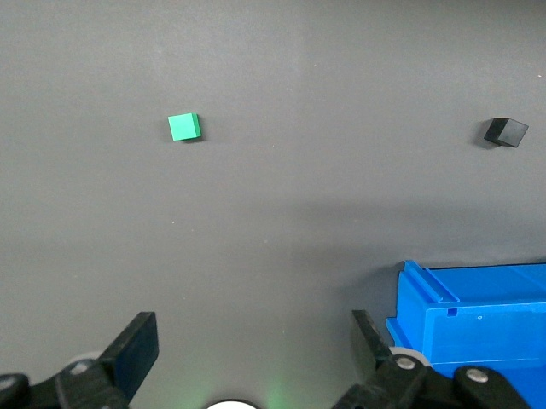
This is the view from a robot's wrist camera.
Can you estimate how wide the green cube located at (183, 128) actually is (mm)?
45mm

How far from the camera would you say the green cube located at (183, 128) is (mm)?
485mm

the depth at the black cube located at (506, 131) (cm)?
49.7cm

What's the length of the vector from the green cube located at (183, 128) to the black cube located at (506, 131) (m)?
0.485m

